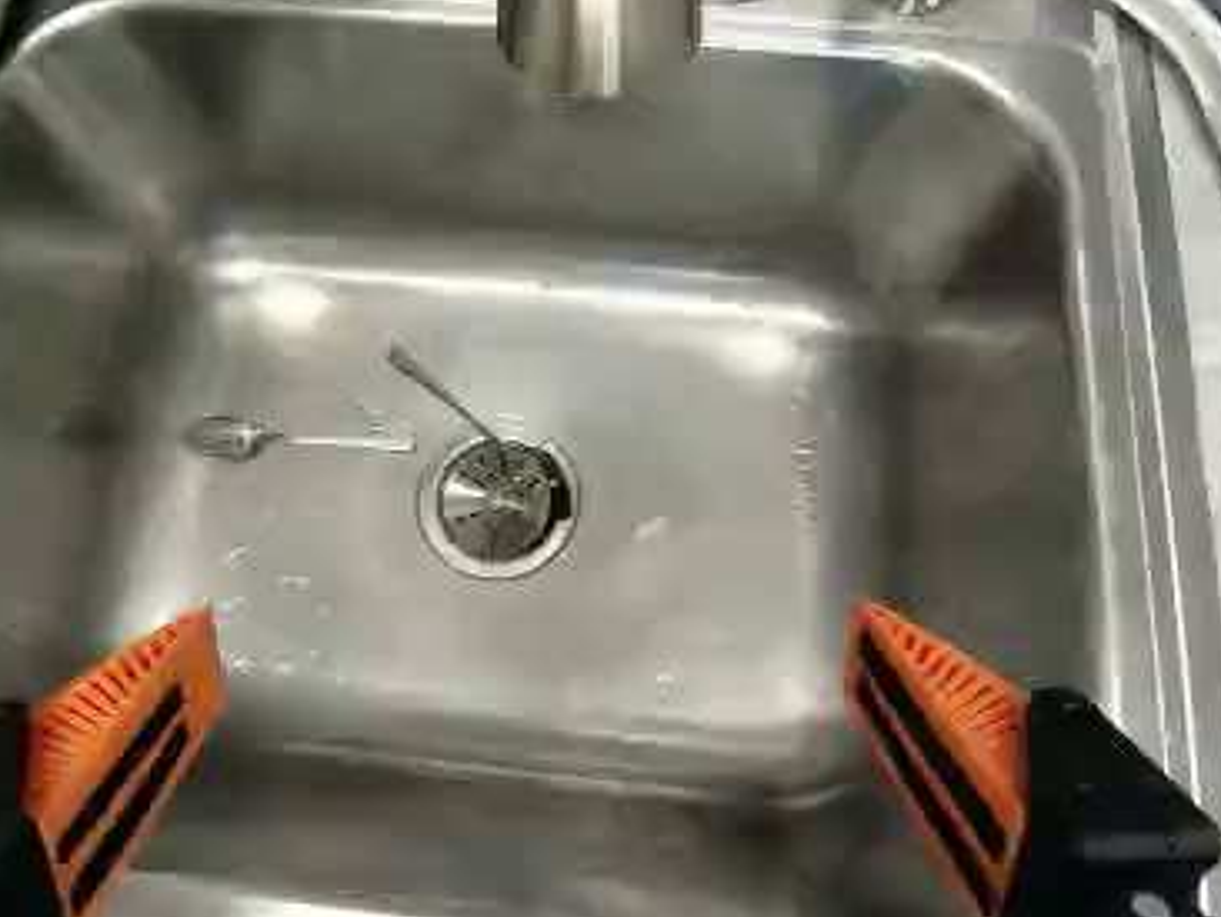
Assuming the axes x forward, y right, z up, what is the location of the round steel drain in millimetres relative to the camera?
Answer: [539, -15, -39]
